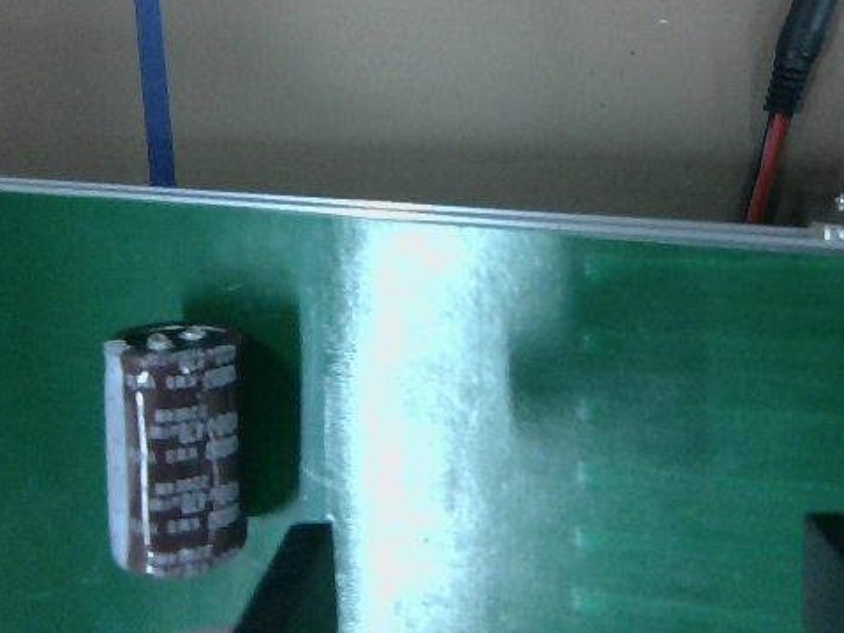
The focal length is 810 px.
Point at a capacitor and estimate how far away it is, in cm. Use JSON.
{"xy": [175, 515], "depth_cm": 19.2}
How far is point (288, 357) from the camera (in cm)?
19.9
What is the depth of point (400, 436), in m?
0.193
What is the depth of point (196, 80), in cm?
27.1
